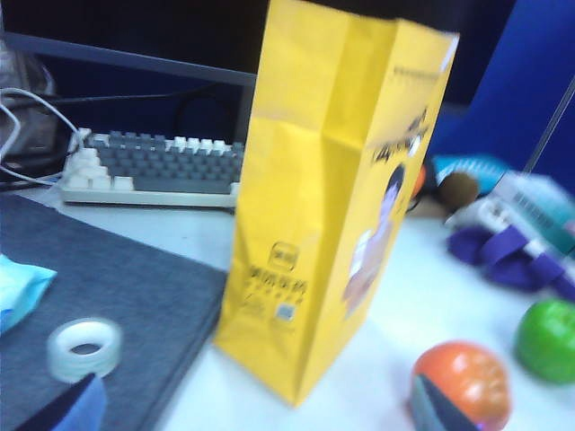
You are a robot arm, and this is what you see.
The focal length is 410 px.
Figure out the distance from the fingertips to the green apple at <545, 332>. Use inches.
Around 16.3 in to the green apple at <545, 332>.
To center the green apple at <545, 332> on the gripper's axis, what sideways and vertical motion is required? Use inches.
In the tool frame, pointing the fingers straight at the green apple at <545, 332> calls for a shift of 10.1 in to the right and 8.6 in down.
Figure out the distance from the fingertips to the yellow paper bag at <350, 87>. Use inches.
Around 7.3 in to the yellow paper bag at <350, 87>.
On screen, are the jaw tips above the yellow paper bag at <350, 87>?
No.
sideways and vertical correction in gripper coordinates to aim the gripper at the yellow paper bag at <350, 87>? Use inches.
To line the gripper up with the yellow paper bag at <350, 87> in its own frame, it should move 1.6 in to the right and 1.2 in up.
